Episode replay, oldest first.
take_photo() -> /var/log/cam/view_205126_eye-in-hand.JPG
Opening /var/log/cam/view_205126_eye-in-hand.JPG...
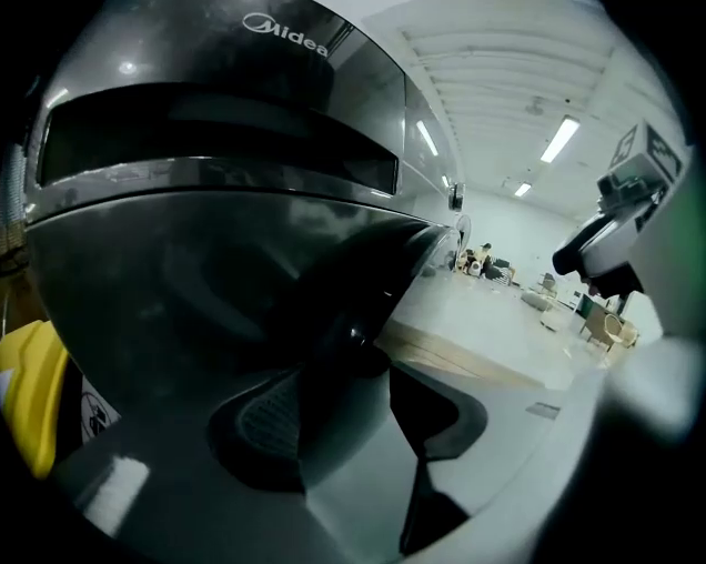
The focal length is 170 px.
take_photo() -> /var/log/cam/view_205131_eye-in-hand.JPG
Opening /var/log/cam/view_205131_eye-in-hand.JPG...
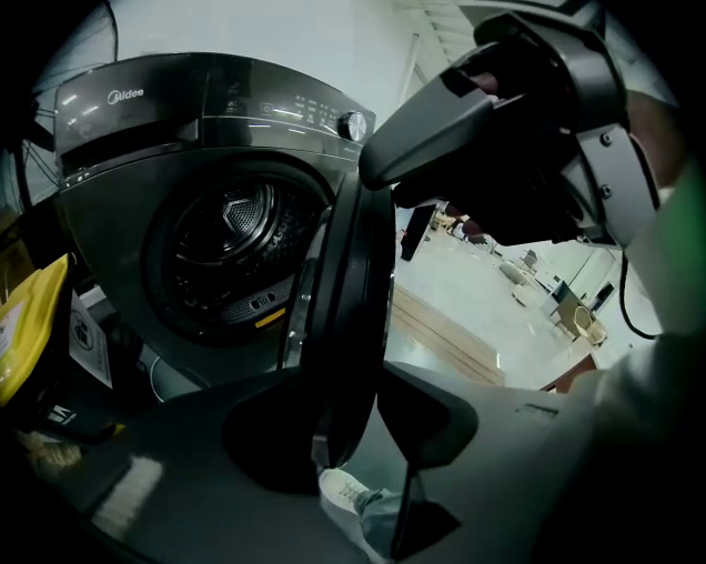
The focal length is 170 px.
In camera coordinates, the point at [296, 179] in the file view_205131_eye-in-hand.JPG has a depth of 27.1 cm.
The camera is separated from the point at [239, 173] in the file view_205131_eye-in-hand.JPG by 19.1 cm.
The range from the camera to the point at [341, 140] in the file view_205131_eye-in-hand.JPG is 28.2 cm.
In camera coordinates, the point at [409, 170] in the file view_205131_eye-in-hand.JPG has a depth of 6.9 cm.
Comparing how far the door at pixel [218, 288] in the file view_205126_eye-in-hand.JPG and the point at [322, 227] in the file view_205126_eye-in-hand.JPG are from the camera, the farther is the point at [322, 227] in the file view_205126_eye-in-hand.JPG.
